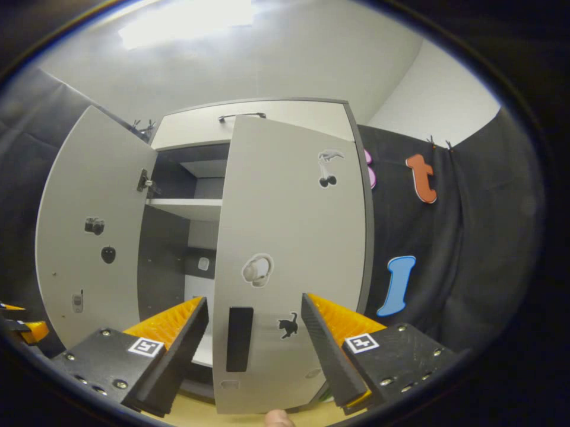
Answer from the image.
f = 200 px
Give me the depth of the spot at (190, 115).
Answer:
0.411 m
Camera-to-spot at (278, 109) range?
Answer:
0.409 m
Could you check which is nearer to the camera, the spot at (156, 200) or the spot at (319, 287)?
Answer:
The spot at (319, 287)
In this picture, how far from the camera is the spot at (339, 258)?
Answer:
0.307 m
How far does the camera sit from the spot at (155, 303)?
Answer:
0.394 m
